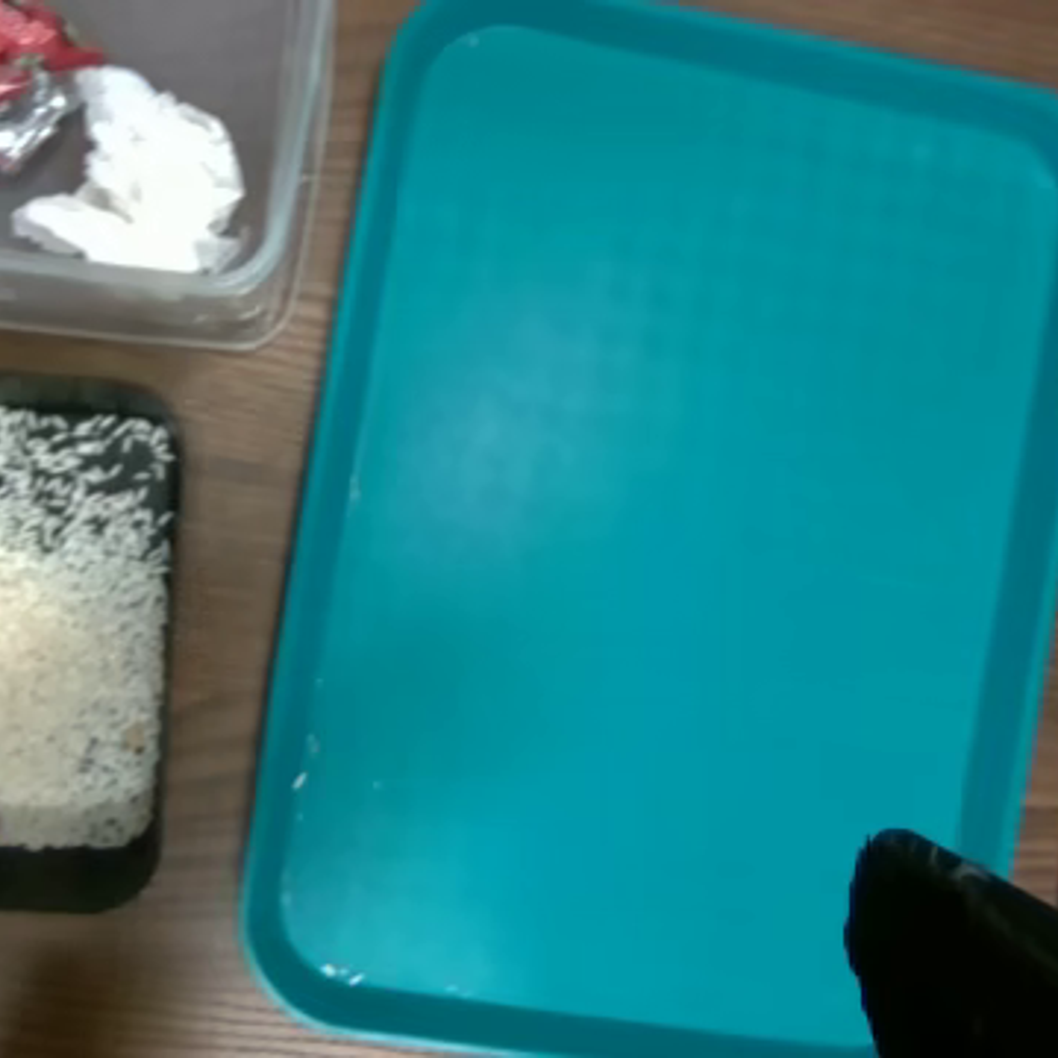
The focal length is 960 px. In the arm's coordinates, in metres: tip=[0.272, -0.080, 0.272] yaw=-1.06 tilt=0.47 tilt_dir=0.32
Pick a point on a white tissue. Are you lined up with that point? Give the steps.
White tissue: pixel (145, 216)
Where the gripper would land: (327, 620)
Error right in the picture ≈ -0.066 m
Error up in the picture ≈ 0.144 m
Picture right, in the arm's axes = (cos(yaw), sin(yaw)) = (cos(-1.06), sin(-1.06)) = (0.489, -0.872)
Picture up, in the arm's axes = (-sin(yaw), cos(yaw)) = (0.872, 0.489)
Move = error right × picture right + error up × picture up = -0.066 × (0.489, -0.872) + 0.144 × (0.872, 0.489) = (0.093, 0.128) m
Goal = tip + move = (0.272, -0.080) + (0.093, 0.128) = (0.365, 0.048) m
Length of the move = √(0.093² + 0.128²) = 0.158 m
Lined up (within 0.02 m)? 0.158 ≥ 0.02, so no
